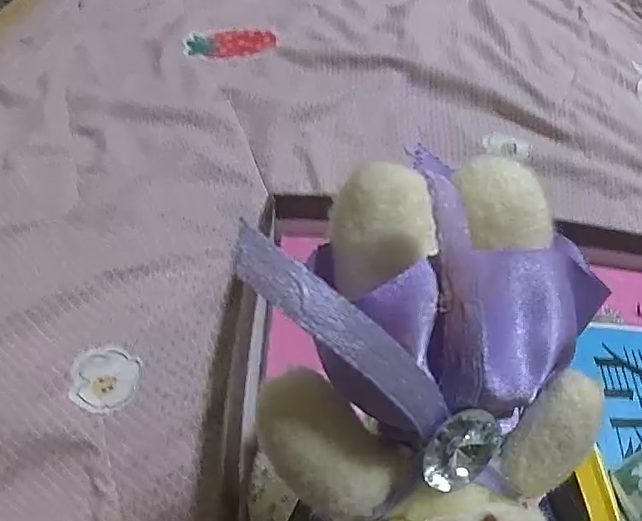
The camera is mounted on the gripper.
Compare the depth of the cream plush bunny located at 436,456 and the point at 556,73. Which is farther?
point at 556,73
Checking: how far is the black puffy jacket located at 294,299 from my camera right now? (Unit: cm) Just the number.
Not in view.
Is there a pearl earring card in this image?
No.
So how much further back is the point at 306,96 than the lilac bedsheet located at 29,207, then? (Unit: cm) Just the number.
8.3
